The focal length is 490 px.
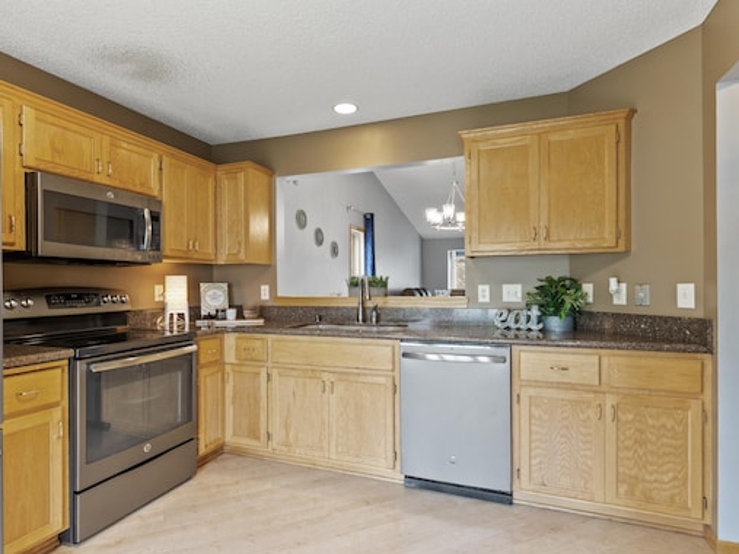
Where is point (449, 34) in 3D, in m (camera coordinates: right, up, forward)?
(0.38, 1.16, 2.35)

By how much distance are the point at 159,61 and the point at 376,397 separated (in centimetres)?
221

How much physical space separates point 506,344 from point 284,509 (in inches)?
57.0

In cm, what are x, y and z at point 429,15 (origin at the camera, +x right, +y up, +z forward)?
(26, 116, 219)

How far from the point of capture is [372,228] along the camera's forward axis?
7433mm

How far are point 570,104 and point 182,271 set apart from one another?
2.97 meters

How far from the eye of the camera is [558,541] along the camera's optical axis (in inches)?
86.6

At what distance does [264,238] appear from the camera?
381cm

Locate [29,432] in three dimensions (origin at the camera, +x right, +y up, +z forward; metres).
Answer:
(-1.41, -0.64, 1.98)

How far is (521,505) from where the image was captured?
8.38ft

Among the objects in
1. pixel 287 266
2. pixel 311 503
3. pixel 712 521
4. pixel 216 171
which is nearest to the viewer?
pixel 712 521

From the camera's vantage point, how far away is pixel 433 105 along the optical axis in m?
3.28

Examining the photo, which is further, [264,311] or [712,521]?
[264,311]

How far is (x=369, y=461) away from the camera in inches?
114

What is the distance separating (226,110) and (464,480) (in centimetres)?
276

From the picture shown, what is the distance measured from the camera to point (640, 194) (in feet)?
8.64

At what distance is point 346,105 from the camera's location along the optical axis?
3.25m

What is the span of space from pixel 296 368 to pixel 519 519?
60.0 inches

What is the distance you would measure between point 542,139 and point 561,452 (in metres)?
1.71

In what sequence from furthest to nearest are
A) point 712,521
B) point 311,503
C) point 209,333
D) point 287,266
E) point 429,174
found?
point 429,174 → point 287,266 → point 209,333 → point 311,503 → point 712,521

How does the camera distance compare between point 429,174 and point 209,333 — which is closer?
point 209,333

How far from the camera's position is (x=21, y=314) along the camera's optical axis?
2.48 metres

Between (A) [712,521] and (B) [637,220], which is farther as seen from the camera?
(B) [637,220]
